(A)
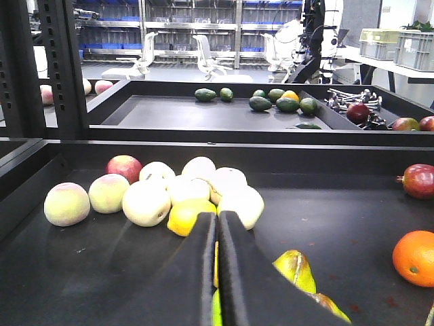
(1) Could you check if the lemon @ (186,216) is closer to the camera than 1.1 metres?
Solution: yes
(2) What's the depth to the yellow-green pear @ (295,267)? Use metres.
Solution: approximately 0.406 metres
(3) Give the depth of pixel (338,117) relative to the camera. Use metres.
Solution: approximately 1.135 metres
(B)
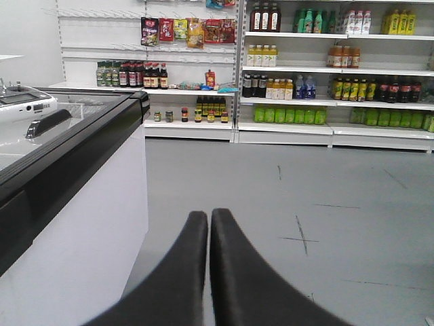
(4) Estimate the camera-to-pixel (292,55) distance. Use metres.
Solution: approximately 3.243 metres
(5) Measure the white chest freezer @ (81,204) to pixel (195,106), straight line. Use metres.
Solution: approximately 2.849 metres
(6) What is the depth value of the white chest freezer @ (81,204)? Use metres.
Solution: approximately 0.631 metres
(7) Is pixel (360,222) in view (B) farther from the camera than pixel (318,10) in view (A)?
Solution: no
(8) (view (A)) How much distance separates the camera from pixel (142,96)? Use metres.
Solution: approximately 1.542 metres
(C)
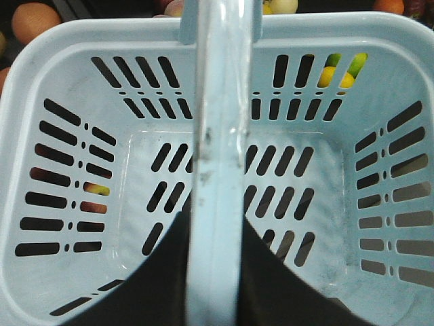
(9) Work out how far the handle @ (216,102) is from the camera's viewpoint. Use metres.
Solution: approximately 0.087 metres
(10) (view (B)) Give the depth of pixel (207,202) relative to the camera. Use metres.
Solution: approximately 2.079 metres
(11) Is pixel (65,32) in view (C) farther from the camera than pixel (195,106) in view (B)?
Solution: no
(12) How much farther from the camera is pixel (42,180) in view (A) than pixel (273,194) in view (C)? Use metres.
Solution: 0.423 metres
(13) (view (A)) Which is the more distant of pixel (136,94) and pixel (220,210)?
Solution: pixel (136,94)
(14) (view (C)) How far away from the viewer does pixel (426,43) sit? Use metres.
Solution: approximately 0.191 metres
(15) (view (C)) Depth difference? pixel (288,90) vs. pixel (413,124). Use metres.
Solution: approximately 0.057 metres
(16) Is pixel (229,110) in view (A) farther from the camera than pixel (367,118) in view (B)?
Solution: no
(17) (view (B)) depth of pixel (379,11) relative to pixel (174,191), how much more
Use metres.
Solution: approximately 0.833 metres
